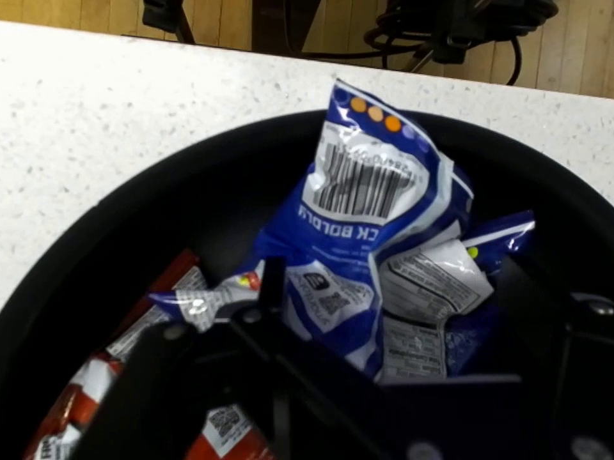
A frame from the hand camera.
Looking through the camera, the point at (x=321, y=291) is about 16 cm away.
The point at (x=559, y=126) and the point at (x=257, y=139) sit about 16 cm from each other.
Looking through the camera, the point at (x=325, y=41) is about 105 cm away.
